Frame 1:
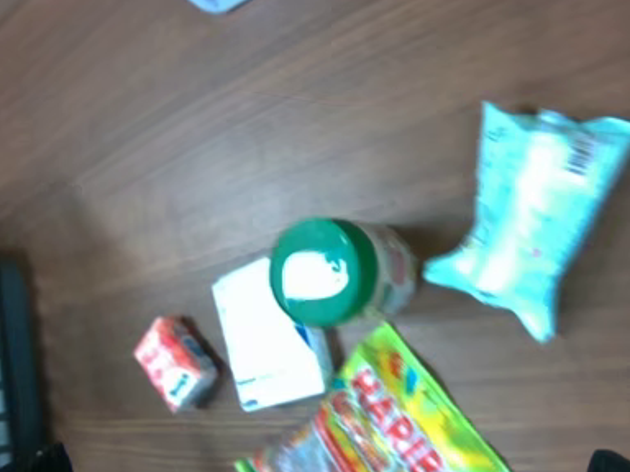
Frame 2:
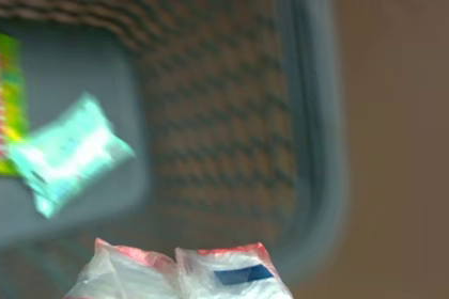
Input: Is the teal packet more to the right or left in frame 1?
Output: Right.
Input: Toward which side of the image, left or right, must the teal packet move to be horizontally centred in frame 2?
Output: Right.
